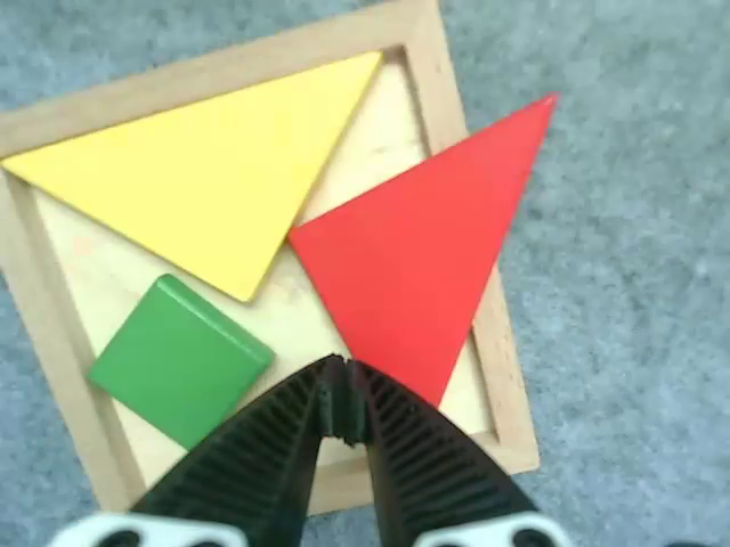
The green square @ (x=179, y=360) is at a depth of 5.1 inches.
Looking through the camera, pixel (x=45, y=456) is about 5.9 inches away.
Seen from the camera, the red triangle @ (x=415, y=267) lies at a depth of 4.9 inches.
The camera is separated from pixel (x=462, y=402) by 5.5 inches.
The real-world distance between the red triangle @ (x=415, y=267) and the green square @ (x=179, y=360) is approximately 2.5 inches.
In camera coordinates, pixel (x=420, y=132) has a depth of 4.9 inches.
